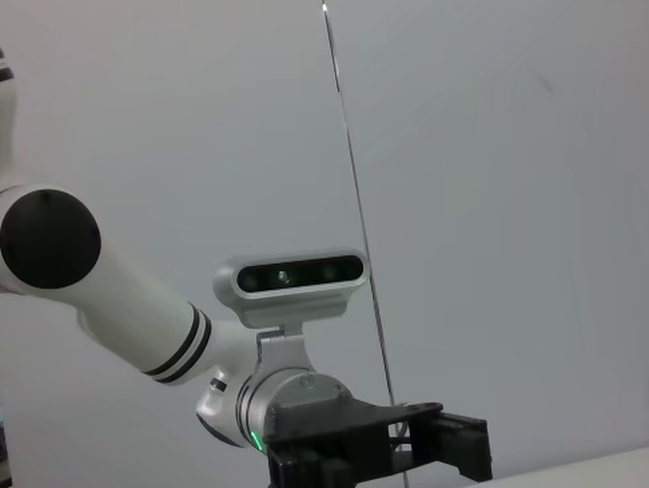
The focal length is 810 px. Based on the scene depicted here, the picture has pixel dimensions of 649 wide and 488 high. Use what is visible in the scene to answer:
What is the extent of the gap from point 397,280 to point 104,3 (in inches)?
16.85

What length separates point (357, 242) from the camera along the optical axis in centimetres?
87.5

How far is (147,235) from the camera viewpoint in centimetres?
85.9

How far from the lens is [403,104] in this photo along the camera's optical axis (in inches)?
34.98

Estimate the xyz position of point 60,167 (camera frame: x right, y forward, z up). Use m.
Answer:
(-0.272, 0.858, 0.079)

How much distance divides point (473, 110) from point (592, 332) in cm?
28.0

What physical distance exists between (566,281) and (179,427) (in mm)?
445

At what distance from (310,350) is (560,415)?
28.4 cm

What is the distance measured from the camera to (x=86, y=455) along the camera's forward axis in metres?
0.84

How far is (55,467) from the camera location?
0.84 m

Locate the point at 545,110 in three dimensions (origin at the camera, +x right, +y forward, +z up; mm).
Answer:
(249, 899, 150)

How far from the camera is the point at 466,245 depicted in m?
0.88

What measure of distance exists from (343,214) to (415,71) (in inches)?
7.06

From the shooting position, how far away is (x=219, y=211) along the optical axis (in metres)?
0.87

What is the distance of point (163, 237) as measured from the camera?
86.0cm

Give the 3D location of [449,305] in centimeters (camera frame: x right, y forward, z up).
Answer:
(13.7, 87.8, -6.7)

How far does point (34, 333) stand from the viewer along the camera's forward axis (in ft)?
2.78

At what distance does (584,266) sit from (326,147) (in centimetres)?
31.6
